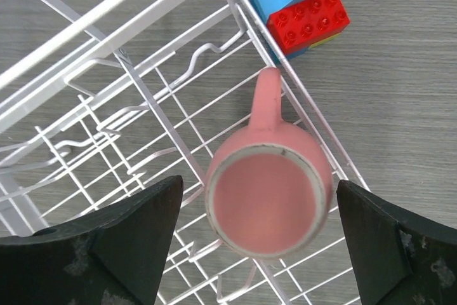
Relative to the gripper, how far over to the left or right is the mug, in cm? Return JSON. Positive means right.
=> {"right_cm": 0.5}
